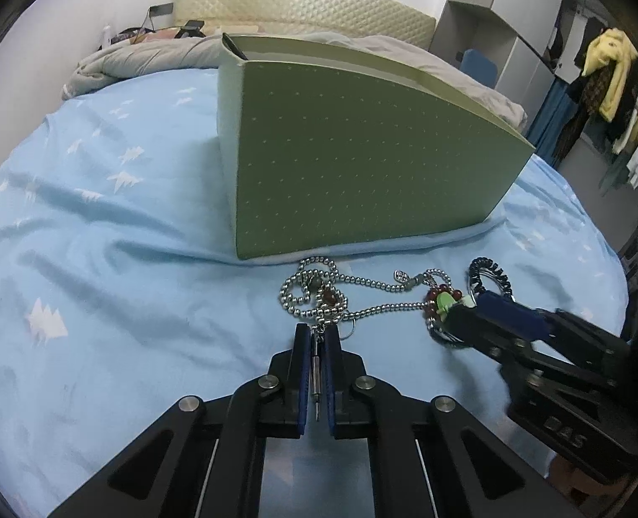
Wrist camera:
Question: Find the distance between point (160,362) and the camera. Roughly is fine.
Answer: About 0.10 m.

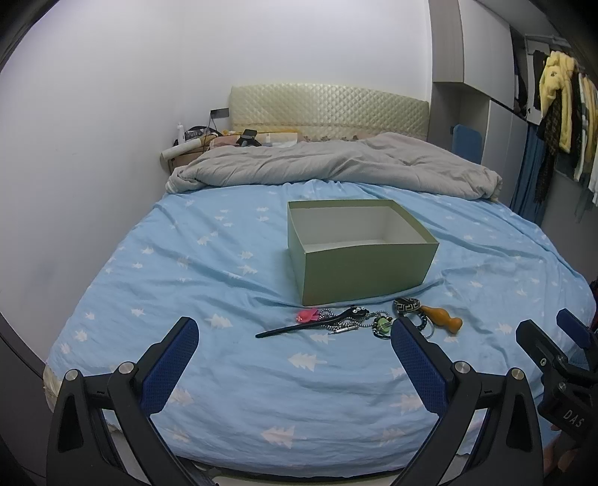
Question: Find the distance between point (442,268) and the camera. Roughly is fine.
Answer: About 0.45 m.

